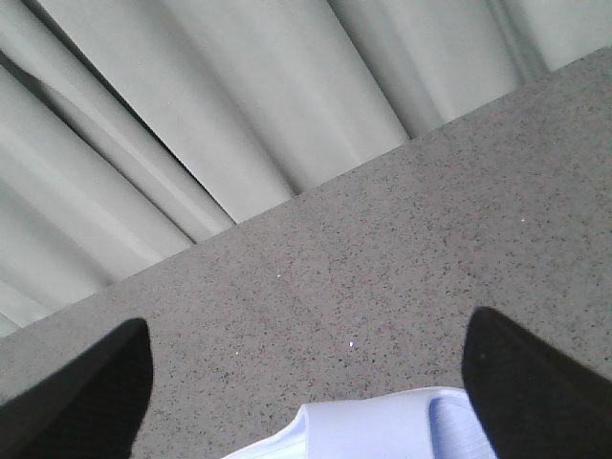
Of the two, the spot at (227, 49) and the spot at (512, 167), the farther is the spot at (227, 49).
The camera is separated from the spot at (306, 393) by 0.39 metres.
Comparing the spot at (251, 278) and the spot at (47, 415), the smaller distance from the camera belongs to the spot at (47, 415).
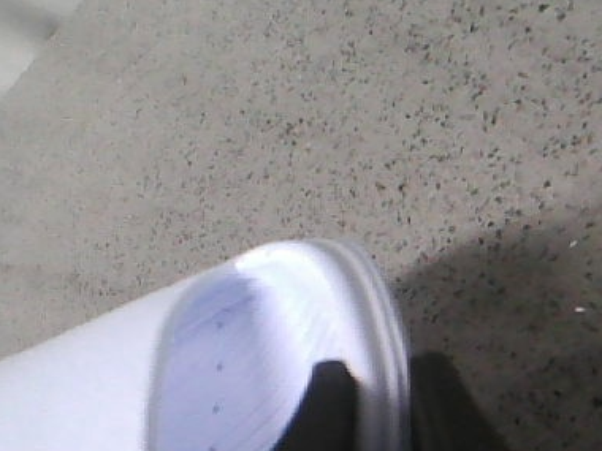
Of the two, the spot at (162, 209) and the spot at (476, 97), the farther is the spot at (162, 209).
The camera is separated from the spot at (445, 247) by 0.23 metres.
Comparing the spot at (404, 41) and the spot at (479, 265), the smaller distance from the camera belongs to the spot at (479, 265).
